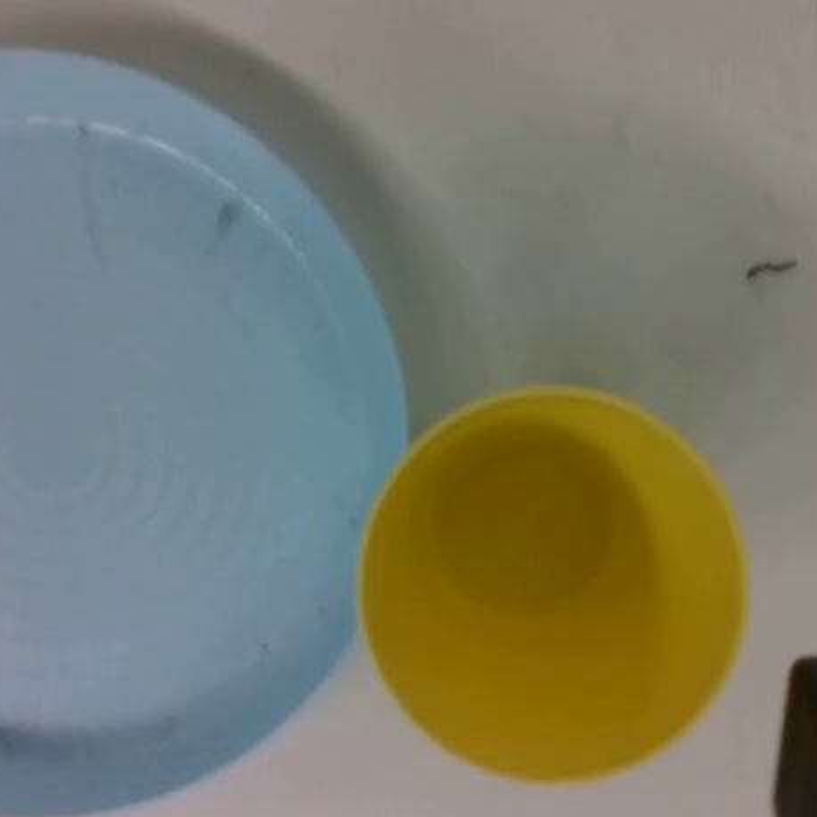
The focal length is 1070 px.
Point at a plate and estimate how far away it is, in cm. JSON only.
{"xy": [124, 426], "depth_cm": 29.0}
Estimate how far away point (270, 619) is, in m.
0.296
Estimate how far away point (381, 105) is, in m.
0.295
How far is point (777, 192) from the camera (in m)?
0.304
